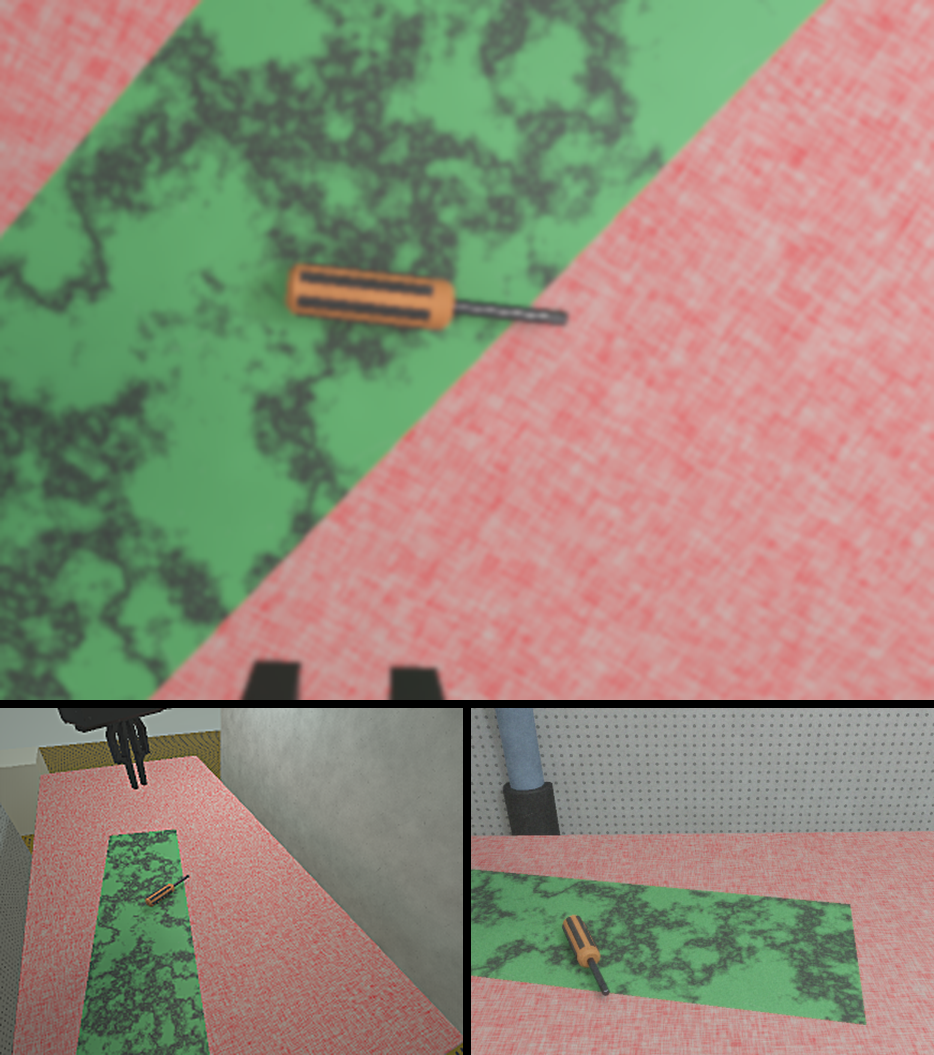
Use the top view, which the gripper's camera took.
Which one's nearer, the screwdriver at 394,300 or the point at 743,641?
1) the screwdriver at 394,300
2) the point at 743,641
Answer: 1
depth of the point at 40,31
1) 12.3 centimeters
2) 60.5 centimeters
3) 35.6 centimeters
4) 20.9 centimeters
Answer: 3
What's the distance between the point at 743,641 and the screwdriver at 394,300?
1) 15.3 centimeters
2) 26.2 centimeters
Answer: 2
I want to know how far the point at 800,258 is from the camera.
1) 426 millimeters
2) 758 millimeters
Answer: 1
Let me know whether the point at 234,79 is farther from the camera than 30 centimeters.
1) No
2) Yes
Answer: 2
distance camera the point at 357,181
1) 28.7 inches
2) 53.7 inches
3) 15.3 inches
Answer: 3
